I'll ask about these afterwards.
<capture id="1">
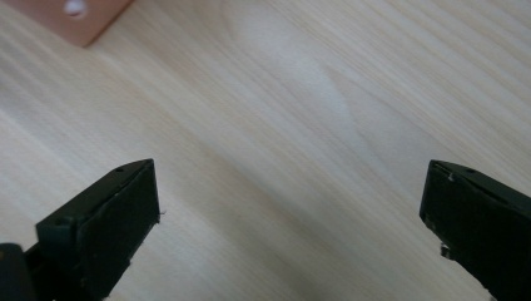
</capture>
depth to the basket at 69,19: 0.116 m
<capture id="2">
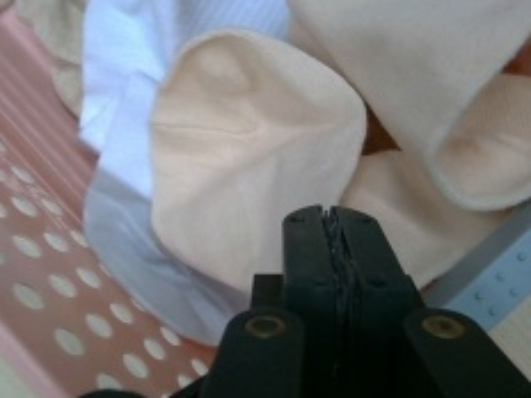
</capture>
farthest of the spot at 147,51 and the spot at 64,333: the spot at 147,51
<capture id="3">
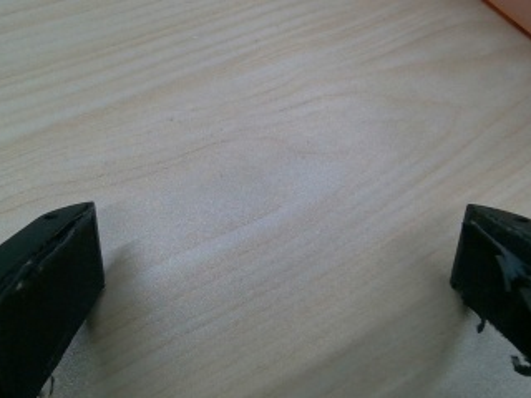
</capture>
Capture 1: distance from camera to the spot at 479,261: 0.068 m
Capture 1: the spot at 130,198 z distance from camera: 0.072 m
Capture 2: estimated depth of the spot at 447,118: 0.087 m
